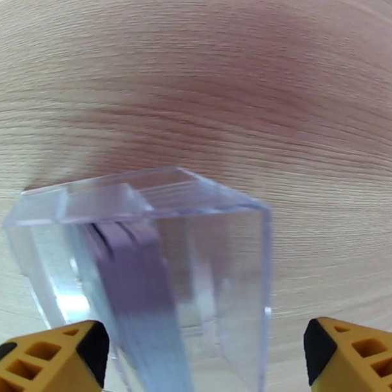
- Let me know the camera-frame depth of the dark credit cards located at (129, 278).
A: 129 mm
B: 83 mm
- B
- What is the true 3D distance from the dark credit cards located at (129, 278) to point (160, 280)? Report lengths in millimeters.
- 10 mm
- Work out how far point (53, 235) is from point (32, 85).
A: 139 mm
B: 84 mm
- B
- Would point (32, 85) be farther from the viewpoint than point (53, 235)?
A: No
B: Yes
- A
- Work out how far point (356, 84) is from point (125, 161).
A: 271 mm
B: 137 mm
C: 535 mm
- B
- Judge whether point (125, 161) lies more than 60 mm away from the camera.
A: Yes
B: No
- A
